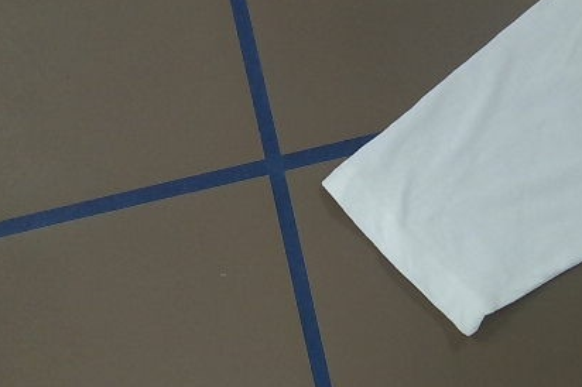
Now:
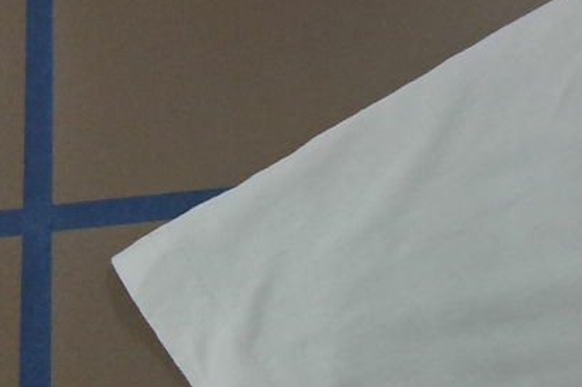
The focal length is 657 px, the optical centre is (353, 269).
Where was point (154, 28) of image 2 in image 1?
[317, 36]
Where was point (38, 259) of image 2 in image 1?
[281, 187]
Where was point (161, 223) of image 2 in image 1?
[344, 159]
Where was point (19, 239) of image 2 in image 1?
[267, 177]
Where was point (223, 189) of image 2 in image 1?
[375, 134]
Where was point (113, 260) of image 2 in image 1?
[323, 183]
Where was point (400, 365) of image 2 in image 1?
[486, 223]
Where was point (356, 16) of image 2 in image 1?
[438, 11]
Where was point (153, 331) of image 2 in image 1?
[350, 219]
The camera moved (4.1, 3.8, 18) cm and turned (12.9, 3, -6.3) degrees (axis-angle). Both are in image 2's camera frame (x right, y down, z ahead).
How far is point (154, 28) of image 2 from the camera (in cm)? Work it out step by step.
Same point in image 1: (317, 36)
Lens distortion: small
Corrected for the turn = (317, 36) rotated by (-12.9, -3, 6.3) degrees = (302, 188)
Shift in y = 188 − 28 = 160 px
Pixels from centre = 188 − 269 = -81 px
Depth = (focal length × move down − pixels from centre × move ahead) ÷ shift = (657 × 3.8 − (-81) × 18) ÷ 160 = (2496.6 − (-1458)) ÷ 160 = 3954.6 ÷ 160 = 24.7 cm
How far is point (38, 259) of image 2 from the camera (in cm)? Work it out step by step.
Same point in image 1: (281, 187)
Lens distortion: small
Corrected for the turn = (281, 187) rotated by (-12.9, -3, 6.3) degrees = (248, 326)
Shift in x = 248 − 38 = 210 px
Pixels from centre = 248 − 353 = -105 px
Depth = (focal length × move right − pixels from centre × move ahead) ÷ shift = (657 × 4.1 − (-105) × 18) ÷ 210 = (2693.7 − (-1890)) ÷ 210 = 4583.7 ÷ 210 = 21.8 cm
